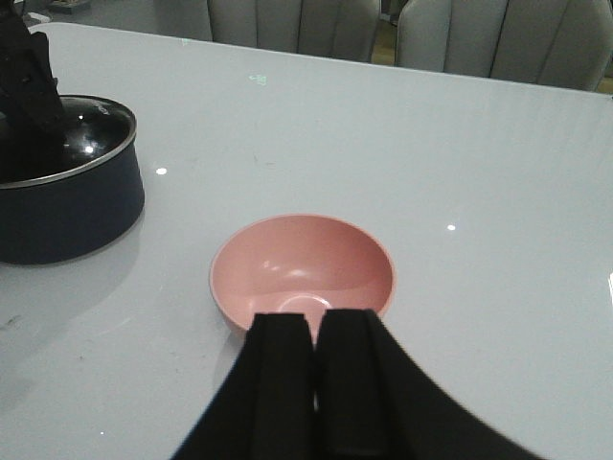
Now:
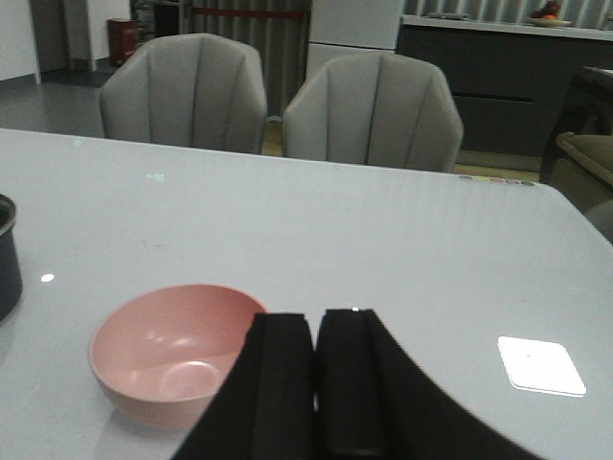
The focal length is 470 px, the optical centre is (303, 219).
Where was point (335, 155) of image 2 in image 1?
[455, 62]
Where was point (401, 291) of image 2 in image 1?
[533, 236]
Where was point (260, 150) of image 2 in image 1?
[369, 56]
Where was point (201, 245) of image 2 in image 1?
[311, 167]
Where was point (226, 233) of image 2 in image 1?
[337, 154]
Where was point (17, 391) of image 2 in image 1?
[144, 303]
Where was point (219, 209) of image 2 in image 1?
[330, 126]
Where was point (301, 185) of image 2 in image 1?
[418, 102]
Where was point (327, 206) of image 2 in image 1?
[447, 128]
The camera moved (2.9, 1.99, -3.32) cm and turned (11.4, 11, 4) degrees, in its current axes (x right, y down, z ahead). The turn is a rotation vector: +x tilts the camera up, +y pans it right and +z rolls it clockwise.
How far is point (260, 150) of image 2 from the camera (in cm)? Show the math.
In image 1: (369, 56)
Lens distortion: small
Without the rotation = (369, 56) rotated by (-11.4, -11, -4) degrees = (269, 155)
Parallax in x = 269 - 260 = 9 px, too small to triangulate
Depth ~ 133.6 cm
